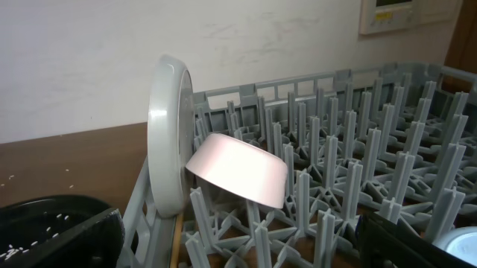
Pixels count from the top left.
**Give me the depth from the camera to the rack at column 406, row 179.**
260 mm

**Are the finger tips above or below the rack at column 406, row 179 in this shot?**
below

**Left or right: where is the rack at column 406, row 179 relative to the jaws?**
right

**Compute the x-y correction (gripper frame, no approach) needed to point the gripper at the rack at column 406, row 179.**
right 184 mm, then down 82 mm

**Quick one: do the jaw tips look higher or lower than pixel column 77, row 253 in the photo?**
higher

